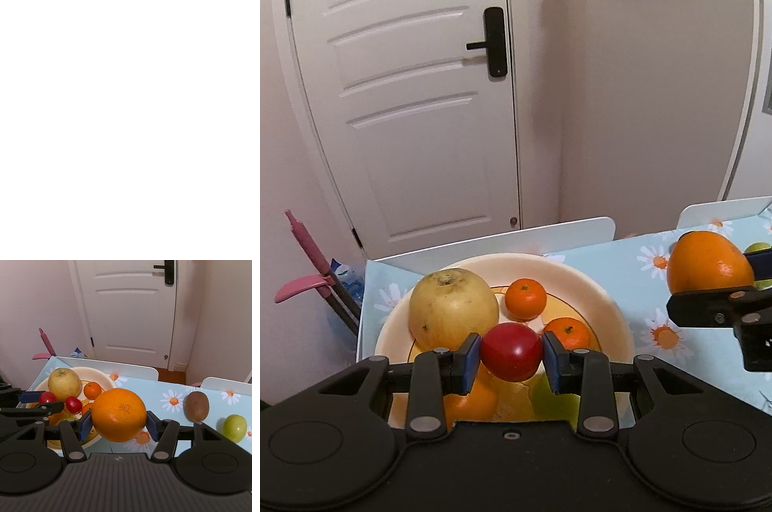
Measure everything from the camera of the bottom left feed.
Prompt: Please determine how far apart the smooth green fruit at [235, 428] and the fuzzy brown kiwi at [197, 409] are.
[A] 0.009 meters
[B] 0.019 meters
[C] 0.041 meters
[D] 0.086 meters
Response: [D]

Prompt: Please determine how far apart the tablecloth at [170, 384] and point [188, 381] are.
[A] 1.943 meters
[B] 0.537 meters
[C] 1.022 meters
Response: [C]

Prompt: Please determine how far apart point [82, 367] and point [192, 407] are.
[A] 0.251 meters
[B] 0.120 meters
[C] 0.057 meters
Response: [A]

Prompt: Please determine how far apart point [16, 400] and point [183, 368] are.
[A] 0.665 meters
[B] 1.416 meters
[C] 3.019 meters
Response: [B]

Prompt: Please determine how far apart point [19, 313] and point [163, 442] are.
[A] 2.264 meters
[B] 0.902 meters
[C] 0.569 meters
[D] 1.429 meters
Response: [B]

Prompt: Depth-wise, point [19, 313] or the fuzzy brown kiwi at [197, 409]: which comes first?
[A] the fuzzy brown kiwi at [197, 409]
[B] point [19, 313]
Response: [A]

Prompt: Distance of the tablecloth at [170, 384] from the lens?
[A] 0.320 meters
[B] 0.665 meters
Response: [A]

